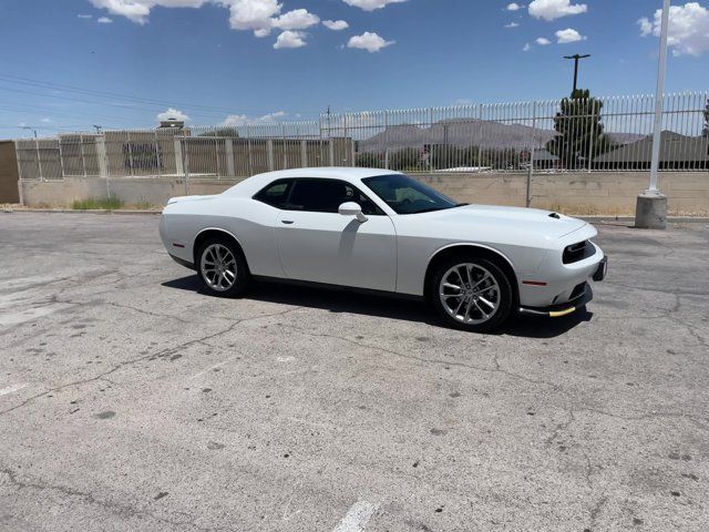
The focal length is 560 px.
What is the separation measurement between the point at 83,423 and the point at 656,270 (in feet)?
24.3

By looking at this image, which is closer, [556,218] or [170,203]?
[556,218]

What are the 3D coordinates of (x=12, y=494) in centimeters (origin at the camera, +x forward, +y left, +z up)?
(282, 171, -114)

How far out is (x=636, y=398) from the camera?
3756 mm

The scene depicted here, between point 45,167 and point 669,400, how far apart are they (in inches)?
964

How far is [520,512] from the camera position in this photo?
2604mm

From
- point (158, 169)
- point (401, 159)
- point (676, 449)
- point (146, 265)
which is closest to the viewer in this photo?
point (676, 449)

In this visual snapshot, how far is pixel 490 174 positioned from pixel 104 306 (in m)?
11.9

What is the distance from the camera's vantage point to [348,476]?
9.60ft

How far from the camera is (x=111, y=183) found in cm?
2125

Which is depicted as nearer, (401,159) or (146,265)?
(146,265)

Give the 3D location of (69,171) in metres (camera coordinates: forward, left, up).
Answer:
(22.27, 11.25, 3.73)

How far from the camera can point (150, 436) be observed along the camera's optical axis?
3.38m

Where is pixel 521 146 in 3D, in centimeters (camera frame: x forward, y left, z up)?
(1532, -452, 323)

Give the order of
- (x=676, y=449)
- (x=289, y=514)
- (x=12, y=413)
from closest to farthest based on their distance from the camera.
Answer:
(x=289, y=514) → (x=676, y=449) → (x=12, y=413)

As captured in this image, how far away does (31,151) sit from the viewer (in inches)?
901

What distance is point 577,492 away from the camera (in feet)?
9.01

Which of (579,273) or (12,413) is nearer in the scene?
(12,413)

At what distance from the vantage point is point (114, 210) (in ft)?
66.0

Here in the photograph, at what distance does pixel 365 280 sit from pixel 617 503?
129 inches

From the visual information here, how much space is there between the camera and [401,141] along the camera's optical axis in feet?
55.1

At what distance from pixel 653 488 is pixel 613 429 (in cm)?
60

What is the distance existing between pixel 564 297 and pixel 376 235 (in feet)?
5.86
